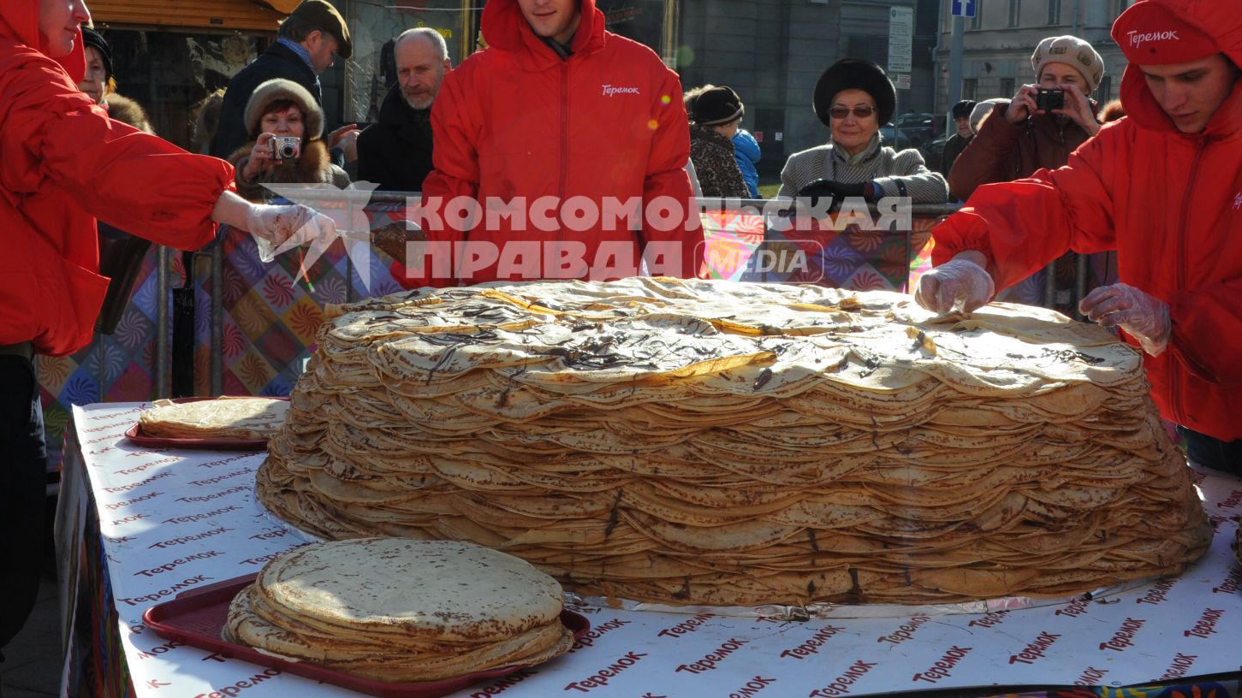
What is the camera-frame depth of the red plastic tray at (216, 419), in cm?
294.9
